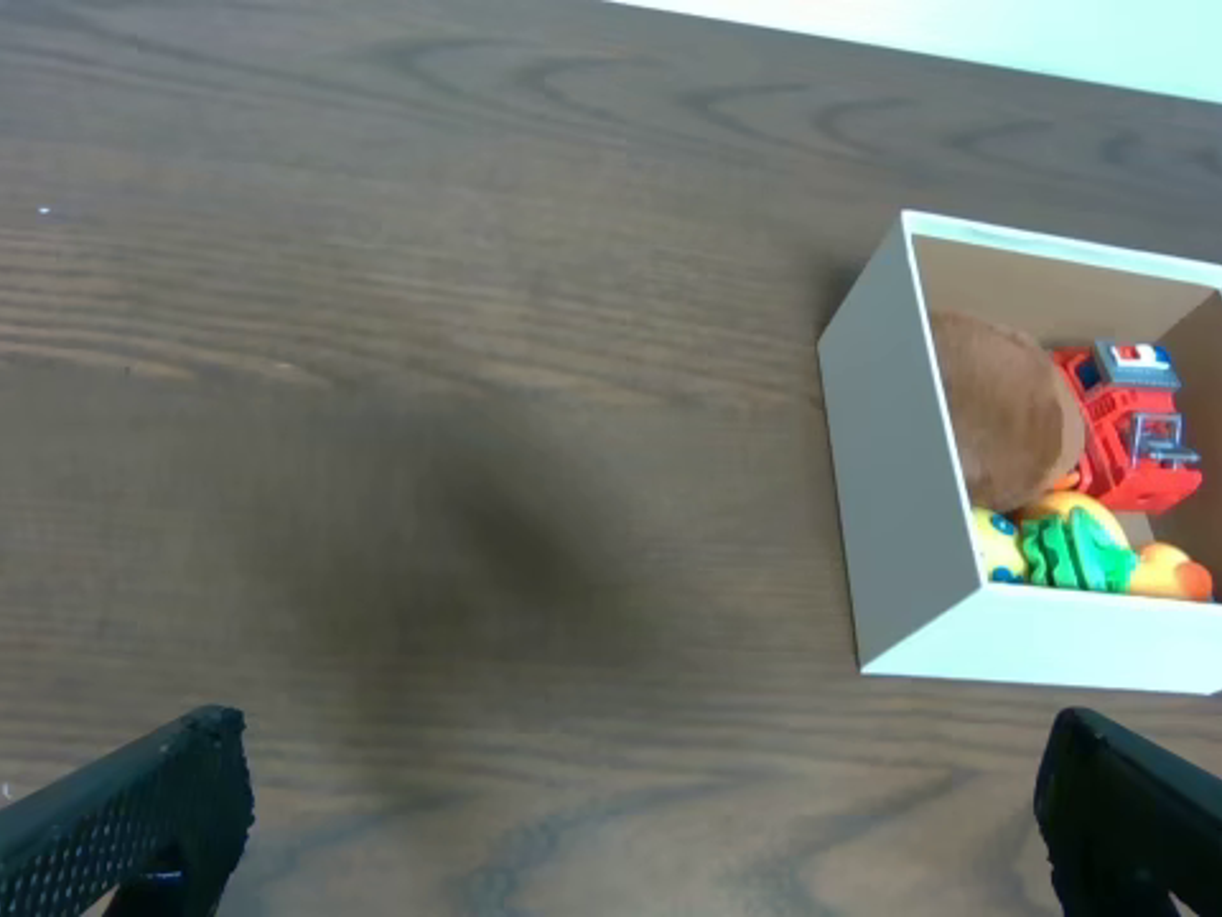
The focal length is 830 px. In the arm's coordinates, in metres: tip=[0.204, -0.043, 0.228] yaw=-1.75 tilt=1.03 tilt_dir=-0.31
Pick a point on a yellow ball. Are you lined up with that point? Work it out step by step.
Yellow ball: at (1014, 564)
Going straight down, the gripper lands at: (483, 897)
Gap right in the picture: about 0.215 m
Gap up in the picture: about 0.130 m
Picture right, in the arm's axes = (cos(yaw), sin(yaw)) = (cos(-1.75), sin(-1.75)) = (-0.178, -0.984)
Picture up, in the arm's axes = (-sin(yaw), cos(yaw)) = (0.984, -0.178)
Move = gap right * picture right + gap up * picture up = 0.215 * (-0.178, -0.984) + 0.130 * (0.984, -0.178) = (0.090, -0.235) m
New position = tip + move = (0.204, -0.043) + (0.090, -0.235) = (0.294, -0.278) m
Length of the move = sqrt(0.090^2 + (-0.235)^2) = 0.252 m
Lined up (within 0.02 m)? 0.252 >= 0.02, so no
